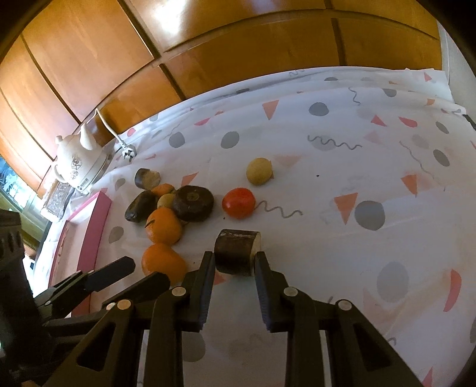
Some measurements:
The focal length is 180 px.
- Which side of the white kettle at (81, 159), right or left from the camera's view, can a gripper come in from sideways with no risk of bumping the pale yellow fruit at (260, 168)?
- left
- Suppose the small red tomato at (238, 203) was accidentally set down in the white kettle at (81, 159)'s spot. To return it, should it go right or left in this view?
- right
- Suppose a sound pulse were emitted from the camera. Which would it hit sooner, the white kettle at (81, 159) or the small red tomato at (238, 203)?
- the small red tomato
